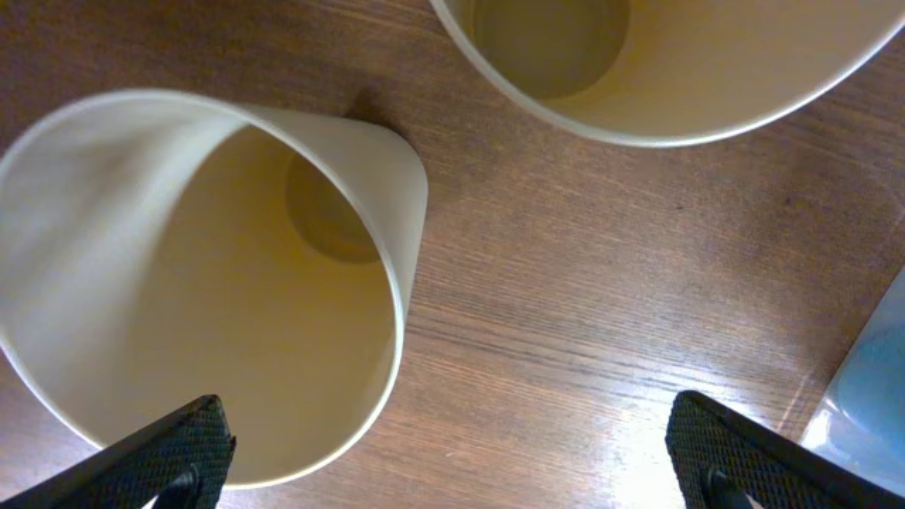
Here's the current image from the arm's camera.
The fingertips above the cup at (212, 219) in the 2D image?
No
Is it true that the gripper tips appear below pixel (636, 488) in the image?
No
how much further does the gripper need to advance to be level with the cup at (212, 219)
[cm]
Approx. 8.8 cm
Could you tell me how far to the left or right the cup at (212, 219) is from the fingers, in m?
Left: 0.089 m
